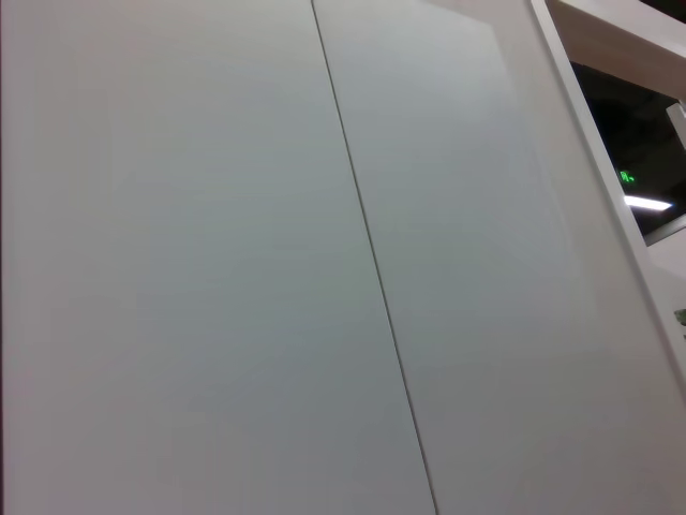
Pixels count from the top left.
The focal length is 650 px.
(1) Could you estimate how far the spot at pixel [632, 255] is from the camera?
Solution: approx. 45.6 in
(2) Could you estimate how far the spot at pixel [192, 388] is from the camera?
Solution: approx. 23.3 in
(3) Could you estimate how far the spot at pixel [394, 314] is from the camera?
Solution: approx. 30.4 in
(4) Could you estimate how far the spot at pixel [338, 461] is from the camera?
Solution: approx. 25.7 in
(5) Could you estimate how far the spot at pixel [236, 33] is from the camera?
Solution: approx. 30.8 in
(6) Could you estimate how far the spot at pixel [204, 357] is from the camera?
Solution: approx. 24.0 in
